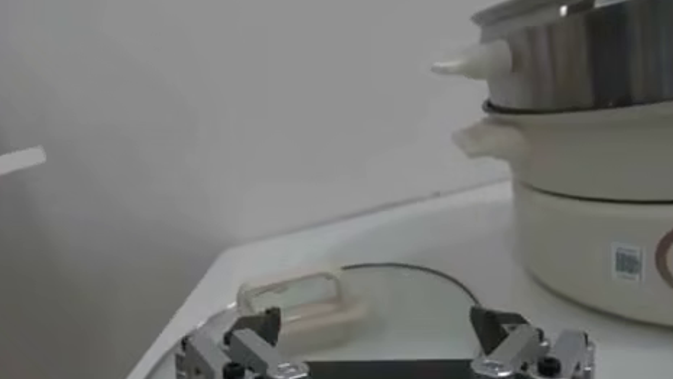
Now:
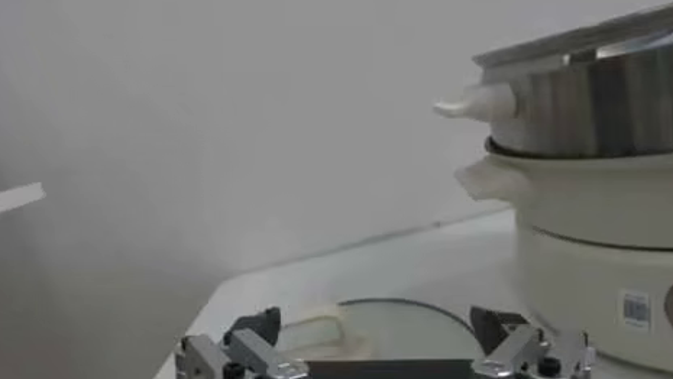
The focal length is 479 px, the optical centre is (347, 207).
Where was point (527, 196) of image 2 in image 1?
[522, 152]
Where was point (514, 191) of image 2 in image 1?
[509, 149]
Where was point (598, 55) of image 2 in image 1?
[596, 4]
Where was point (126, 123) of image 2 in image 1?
[125, 91]
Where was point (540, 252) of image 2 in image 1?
[535, 210]
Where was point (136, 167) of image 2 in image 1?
[136, 135]
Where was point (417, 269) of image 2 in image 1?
[415, 236]
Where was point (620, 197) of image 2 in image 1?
[614, 150]
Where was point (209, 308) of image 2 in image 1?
[208, 276]
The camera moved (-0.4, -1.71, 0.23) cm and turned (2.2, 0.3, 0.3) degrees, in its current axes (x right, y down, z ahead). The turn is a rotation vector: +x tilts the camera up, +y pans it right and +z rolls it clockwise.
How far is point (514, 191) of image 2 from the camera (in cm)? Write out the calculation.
In image 1: (509, 149)
Lens distortion: small
Corrected for the turn = (509, 149) rotated by (-2.2, -0.3, -0.3) degrees = (505, 167)
Disparity in y = 167 - 191 = -24 px
Pixels from centre = 167 - 207 = -40 px
Depth = (focal length * move down - pixels from centre * move ahead) / disparity = (479 * (-1.71) - (-40) * 0.23) / (-24) = (-819.09 - (-9.2)) / (-24) = -809.89 / (-24) = 33.7 cm
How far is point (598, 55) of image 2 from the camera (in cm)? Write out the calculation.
In image 1: (596, 4)
Lens distortion: small
Corrected for the turn = (596, 4) rotated by (-2.2, -0.3, -0.3) degrees = (588, 25)
Disparity in y = 25 - 55 = -30 px
Pixels from centre = 25 - 207 = -182 px
Depth = (focal length * move down - pixels from centre * move ahead) / disparity = (479 * (-1.71) - (-182) * 0.23) / (-30) = (-819.09 - (-41.86)) / (-30) = -777.23 / (-30) = 25.9 cm
